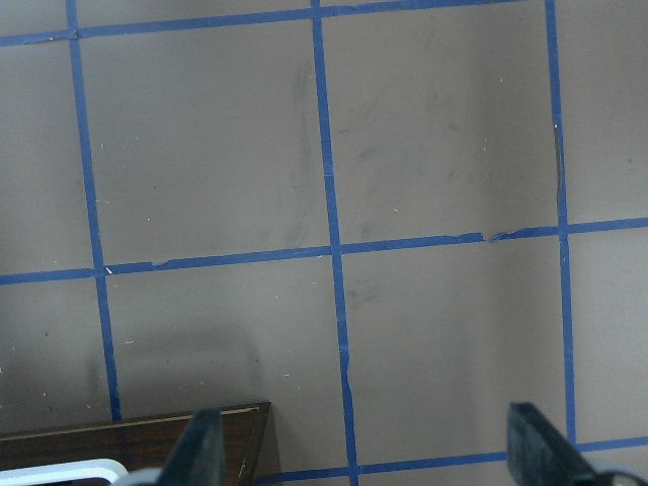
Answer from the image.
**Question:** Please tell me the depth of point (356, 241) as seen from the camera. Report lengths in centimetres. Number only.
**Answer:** 48.7

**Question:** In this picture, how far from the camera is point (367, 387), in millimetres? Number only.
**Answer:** 499

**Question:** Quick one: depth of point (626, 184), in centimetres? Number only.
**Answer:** 48.8

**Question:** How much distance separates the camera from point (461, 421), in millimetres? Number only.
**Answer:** 504

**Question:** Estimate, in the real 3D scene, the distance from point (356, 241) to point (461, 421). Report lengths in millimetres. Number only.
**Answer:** 225

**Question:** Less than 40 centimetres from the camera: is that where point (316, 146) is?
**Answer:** no

